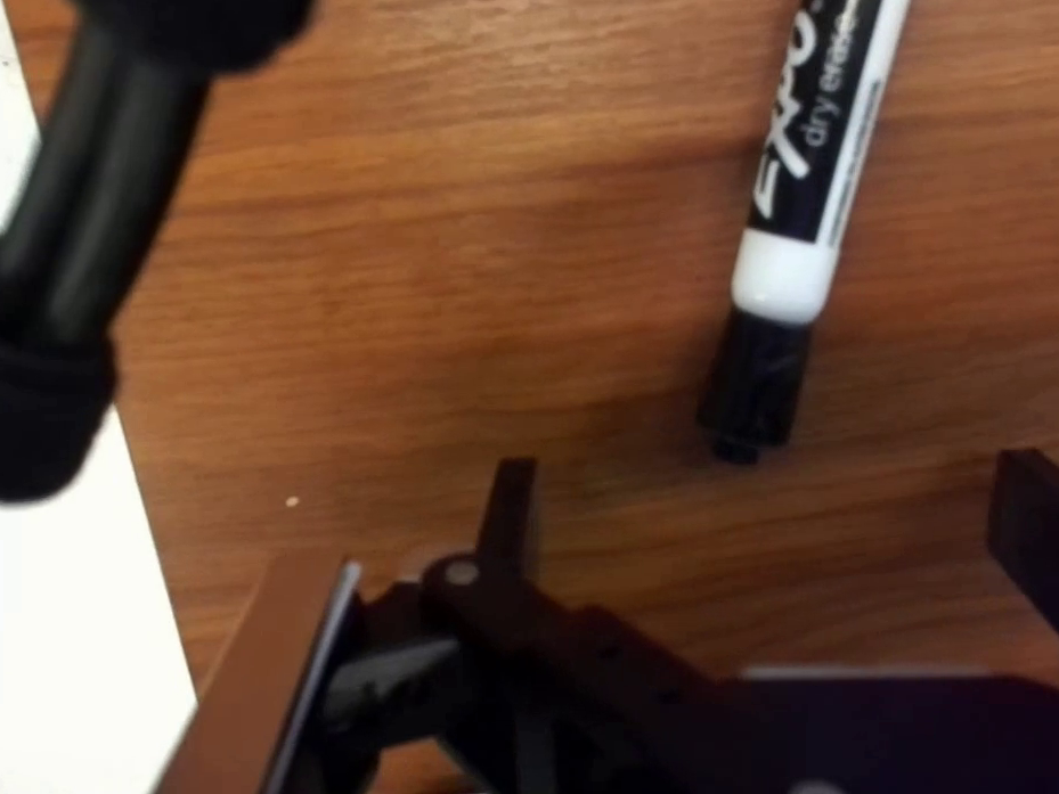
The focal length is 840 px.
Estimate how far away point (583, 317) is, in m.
0.164
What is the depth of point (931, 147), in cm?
15.3
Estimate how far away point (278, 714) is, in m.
0.086
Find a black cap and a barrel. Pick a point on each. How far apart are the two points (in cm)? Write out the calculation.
Black cap: at (755, 386), depth ≈ 15.3 cm
Barrel: at (833, 111), depth ≈ 13.9 cm
Offset across the image ≈ 4.7 cm
Depth offset = 15.3 − 13.9 = 1.4 cm
Straight-line distance = √(offset across the image² + depth offset²) = √(4.7² + 1.4²) = 4.9 cm
